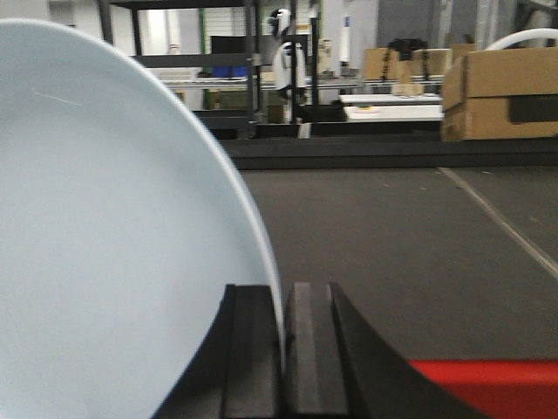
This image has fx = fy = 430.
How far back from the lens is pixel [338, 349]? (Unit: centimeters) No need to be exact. approximately 9 centimetres
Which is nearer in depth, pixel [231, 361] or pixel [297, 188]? pixel [231, 361]
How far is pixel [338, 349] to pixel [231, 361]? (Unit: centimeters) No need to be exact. approximately 2 centimetres
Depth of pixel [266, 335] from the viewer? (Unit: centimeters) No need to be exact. approximately 9 centimetres
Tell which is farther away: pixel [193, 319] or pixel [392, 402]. pixel [193, 319]
